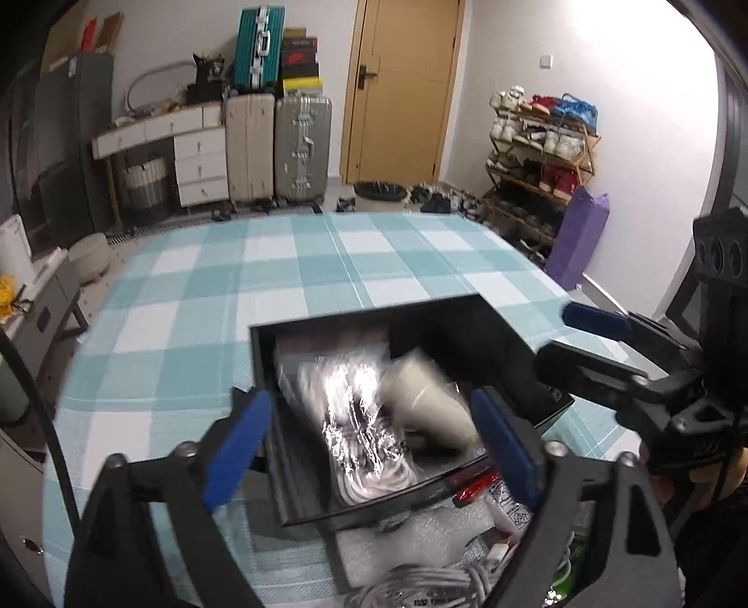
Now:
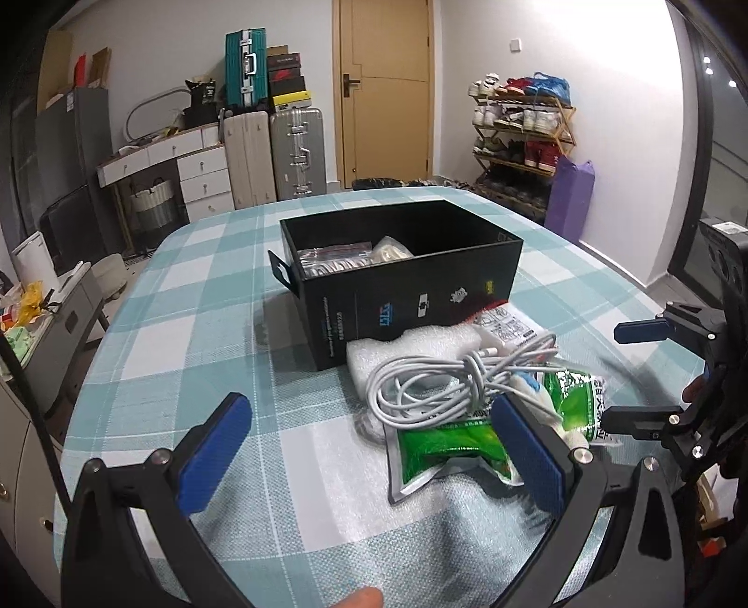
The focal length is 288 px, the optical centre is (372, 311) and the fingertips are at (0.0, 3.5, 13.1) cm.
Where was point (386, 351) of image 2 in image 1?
[384, 547]
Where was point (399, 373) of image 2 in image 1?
[395, 589]
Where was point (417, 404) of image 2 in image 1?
out of view
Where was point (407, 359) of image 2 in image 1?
[407, 570]
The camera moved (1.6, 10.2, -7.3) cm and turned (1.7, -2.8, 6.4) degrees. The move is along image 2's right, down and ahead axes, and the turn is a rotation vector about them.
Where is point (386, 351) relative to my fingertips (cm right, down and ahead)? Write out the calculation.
Match in image 1: (384, 547)
Lens distortion: too large to triangulate
Estimated depth ≈ 18.3 cm
Right of the camera = (x - centre x) × depth / focal length = (386 - 372) × 18.3 / 288 = 0.9 cm
Down from the camera = (y - centre y) × depth / focal length = (351 - 311) × 18.3 / 288 = 2.5 cm
Offset = (right, down, depth) - fingertips = (0.9, 2.5, 18.3) - (0.0, 3.5, 13.1) = (0.9, -1.0, 5.2) cm
Between the fingers? no
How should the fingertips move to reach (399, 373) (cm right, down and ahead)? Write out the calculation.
Match in image 1: (395, 589)
Lens distortion: too large to triangulate
Estimated depth ≈ 15.8 cm
Right of the camera = (x - centre x) × depth / focal length = (399 - 372) × 15.8 / 288 = 1.5 cm
Down from the camera = (y - centre y) × depth / focal length = (373 - 311) × 15.8 / 288 = 3.4 cm
Offset = (right, down, depth) - fingertips = (1.5, 3.4, 15.8) - (0.0, 3.5, 13.1) = (1.5, -0.1, 2.7) cm
Between the fingers? no
